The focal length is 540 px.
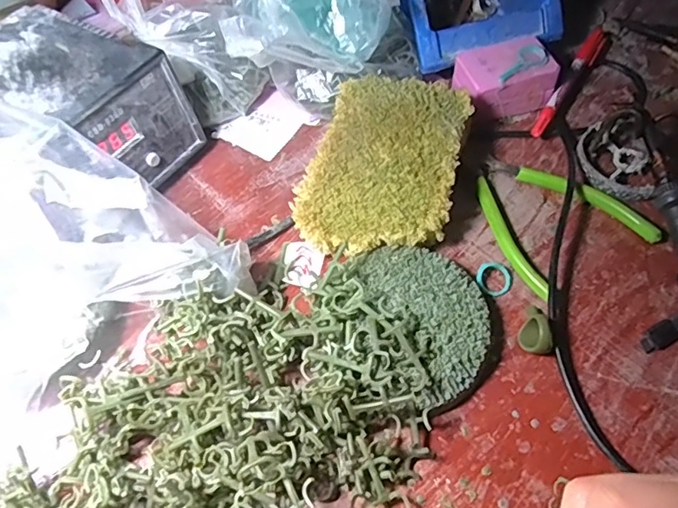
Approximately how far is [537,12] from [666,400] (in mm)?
304

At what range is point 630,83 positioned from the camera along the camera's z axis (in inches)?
17.18

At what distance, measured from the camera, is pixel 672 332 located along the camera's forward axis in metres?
0.316

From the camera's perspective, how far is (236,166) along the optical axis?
1.363ft

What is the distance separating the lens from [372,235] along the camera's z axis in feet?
1.105

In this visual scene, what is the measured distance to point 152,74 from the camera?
35.0cm

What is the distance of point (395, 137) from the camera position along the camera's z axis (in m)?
0.356

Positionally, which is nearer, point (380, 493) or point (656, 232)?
point (380, 493)

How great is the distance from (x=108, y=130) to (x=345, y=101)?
0.155 meters

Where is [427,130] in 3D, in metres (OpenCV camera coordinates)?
(0.059, -0.082, 0.356)

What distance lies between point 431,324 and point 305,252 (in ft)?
0.339

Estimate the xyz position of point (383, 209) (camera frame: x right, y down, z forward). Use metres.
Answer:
(0.028, -0.028, 0.340)

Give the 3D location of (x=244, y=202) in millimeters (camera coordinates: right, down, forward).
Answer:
(-68, -38, 396)

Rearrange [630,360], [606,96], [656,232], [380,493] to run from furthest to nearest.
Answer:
[606,96]
[656,232]
[630,360]
[380,493]

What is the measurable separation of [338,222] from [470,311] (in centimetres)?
9.9

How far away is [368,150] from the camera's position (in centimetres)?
35.4

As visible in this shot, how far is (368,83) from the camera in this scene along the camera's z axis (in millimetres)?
385

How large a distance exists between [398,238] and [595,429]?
0.156 metres

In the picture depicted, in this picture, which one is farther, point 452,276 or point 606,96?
point 606,96

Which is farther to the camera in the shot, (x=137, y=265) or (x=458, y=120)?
(x=458, y=120)

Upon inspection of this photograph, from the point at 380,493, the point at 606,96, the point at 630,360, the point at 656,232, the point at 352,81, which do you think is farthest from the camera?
the point at 606,96

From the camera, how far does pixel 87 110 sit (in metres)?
0.324

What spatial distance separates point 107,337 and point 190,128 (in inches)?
6.25
